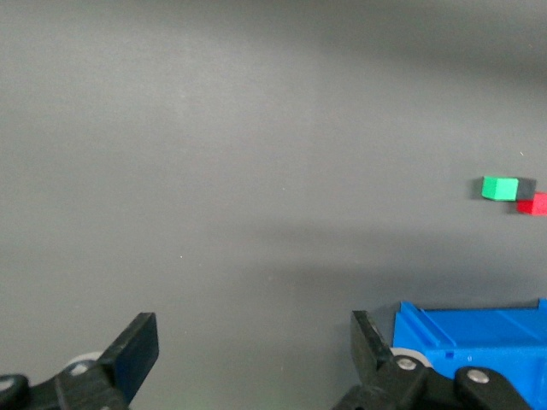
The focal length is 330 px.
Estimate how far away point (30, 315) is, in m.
0.577
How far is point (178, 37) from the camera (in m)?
0.498
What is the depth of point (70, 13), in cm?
48.4
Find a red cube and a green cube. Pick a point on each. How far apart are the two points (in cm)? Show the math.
Red cube: at (526, 205), depth: about 56.3 cm
Green cube: at (498, 188), depth: about 54.3 cm
Offset across the image: about 6.8 cm
Depth offset = 56.3 - 54.3 = 2.0 cm
Distance = sqrt(offset across the image^2 + depth offset^2) = sqrt(6.8^2 + 2.0^2) = 7.1 cm
